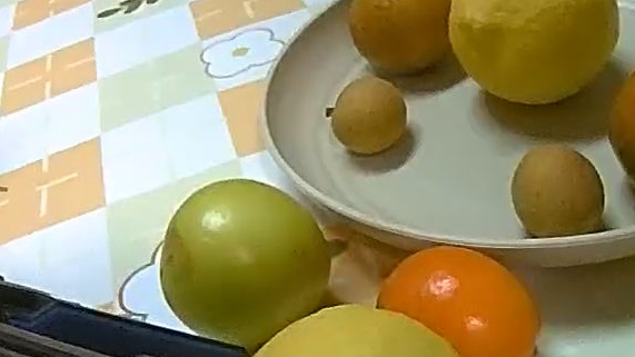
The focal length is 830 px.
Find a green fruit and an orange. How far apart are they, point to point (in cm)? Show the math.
Green fruit: pixel (242, 258), depth: about 21.7 cm
Orange: pixel (458, 293), depth: about 19.9 cm
Difference in the image plane: about 5.5 cm
Depth difference = 21.7 - 19.9 = 1.8 cm
Straight-line distance = sqrt(difference in the image plane^2 + depth difference^2) = sqrt(5.5^2 + 1.8^2) = 5.8 cm
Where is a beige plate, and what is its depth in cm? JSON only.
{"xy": [439, 182], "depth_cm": 27.2}
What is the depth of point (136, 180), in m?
0.321
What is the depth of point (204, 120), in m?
0.343
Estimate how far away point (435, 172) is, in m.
0.277
